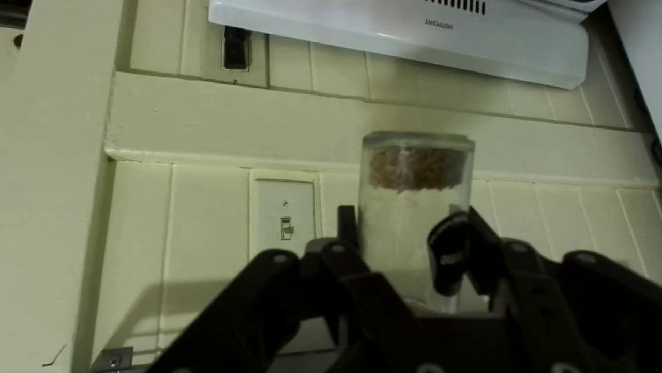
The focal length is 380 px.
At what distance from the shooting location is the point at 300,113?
474 mm

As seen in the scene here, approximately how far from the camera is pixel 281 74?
507 mm

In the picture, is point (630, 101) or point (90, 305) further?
point (630, 101)

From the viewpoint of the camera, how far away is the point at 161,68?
1.512ft

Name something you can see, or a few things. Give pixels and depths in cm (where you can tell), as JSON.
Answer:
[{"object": "black label", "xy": [448, 254], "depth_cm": 14.4}, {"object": "little brown filling", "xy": [416, 168], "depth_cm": 13.9}, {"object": "glass jar", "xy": [401, 228]}]

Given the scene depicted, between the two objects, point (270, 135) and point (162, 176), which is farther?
point (270, 135)

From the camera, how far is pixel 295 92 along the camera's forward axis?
19.85 inches

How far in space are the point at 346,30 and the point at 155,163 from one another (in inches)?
11.33

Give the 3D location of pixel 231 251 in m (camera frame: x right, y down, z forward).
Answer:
(-0.109, 0.068, 0.407)

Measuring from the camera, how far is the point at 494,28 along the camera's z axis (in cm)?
57.0

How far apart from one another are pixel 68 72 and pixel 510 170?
1.842ft

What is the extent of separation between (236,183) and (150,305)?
150 mm

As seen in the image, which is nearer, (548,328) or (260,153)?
(548,328)

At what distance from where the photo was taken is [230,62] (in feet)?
1.516

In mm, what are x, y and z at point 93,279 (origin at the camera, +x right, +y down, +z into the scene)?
(-223, 85, 353)

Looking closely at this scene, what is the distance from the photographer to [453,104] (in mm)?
574

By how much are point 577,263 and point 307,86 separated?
44.1cm

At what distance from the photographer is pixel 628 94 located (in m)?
0.703
